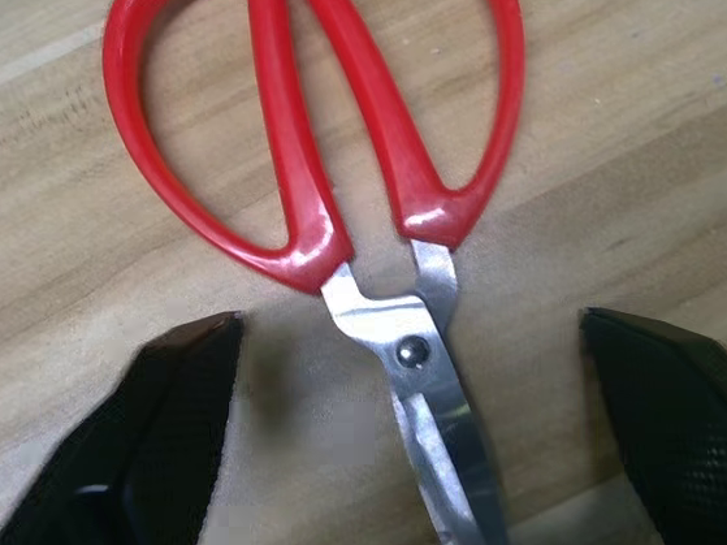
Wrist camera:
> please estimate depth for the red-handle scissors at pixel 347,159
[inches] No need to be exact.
4 inches
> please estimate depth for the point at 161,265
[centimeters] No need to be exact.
11 centimeters
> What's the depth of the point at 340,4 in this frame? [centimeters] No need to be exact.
11 centimeters
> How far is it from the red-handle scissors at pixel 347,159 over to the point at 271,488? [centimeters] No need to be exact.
7 centimeters
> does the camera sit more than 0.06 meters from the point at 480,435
Yes
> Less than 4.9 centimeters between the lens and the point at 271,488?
No
